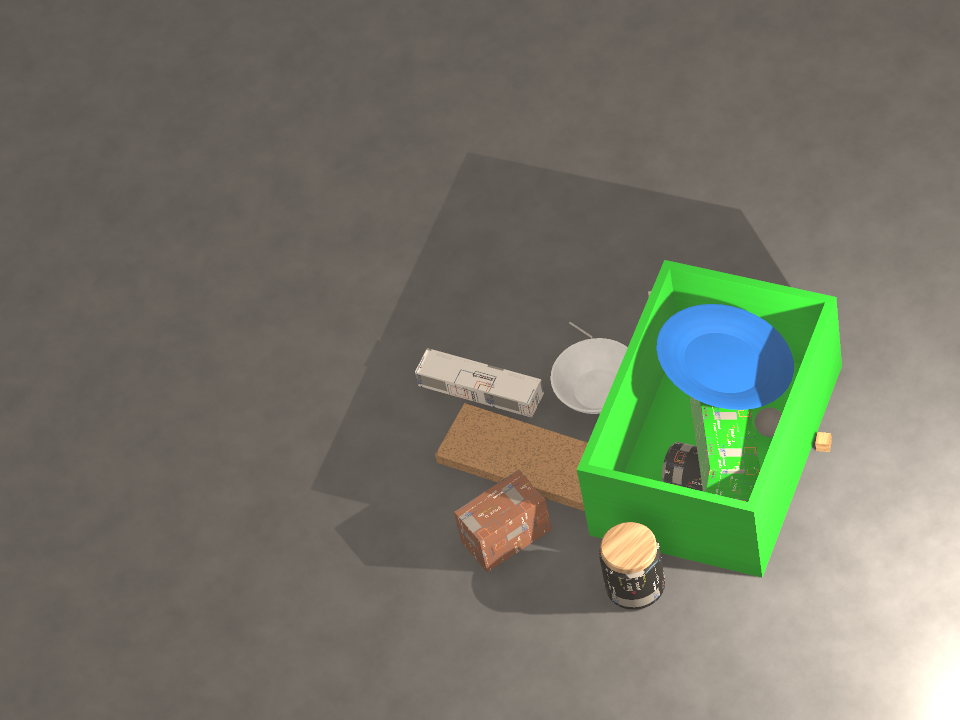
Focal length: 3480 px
The spot at pixel (539,487) appears at a camera distance of 503 centimeters.
The box @ (512,451) appears at a camera distance of 508 centimeters.
The ball @ (767,421) appears at a camera distance of 502 centimeters.
The bowl @ (587,373) appears at a camera distance of 516 centimeters.
The spot at pixel (485,284) appears at a camera distance of 529 centimeters.
